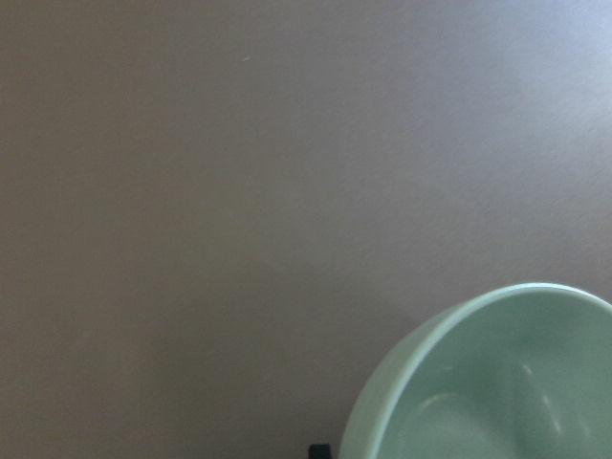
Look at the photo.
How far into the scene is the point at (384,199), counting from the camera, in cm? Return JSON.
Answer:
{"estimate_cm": 22.3}
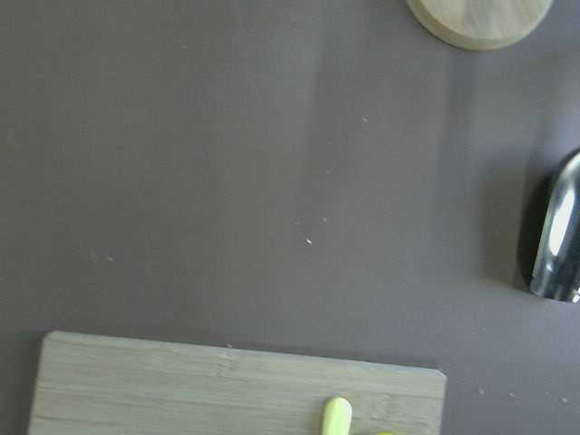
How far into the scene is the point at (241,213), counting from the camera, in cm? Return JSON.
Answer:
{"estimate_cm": 36.2}
